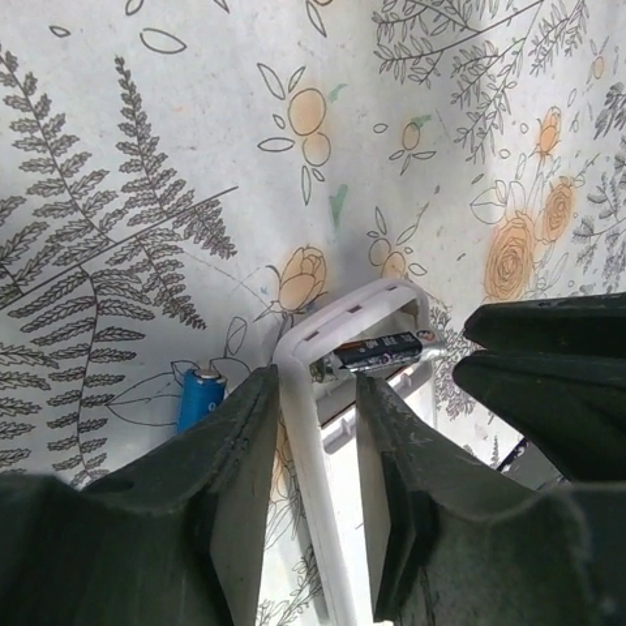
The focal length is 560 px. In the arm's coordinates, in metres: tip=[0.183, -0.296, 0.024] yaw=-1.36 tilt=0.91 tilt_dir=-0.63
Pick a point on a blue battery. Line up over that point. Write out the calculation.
Blue battery: at (204, 381)
Going straight down, the gripper lands at: (312, 386)
Offset right in the picture: about -0.030 m
Offset up in the picture: about 0.008 m
Picture right, in the arm's axes = (cos(yaw), sin(yaw)) = (cos(-1.36), sin(-1.36)) = (0.209, -0.978)
Picture up, in the arm's axes = (-sin(yaw), cos(yaw)) = (0.978, 0.209)
Move = offset right * picture right + offset up * picture up = -0.030 * (0.209, -0.978) + 0.008 * (0.978, 0.209) = (0.002, 0.031) m
Target = tip + move = (0.183, -0.296) + (0.002, 0.031) = (0.185, -0.265) m
Length of the move = sqrt(0.002^2 + 0.031^2) = 0.031 m
Lined up to begin with (within 0.02 m)? 0.031 >= 0.02, so no
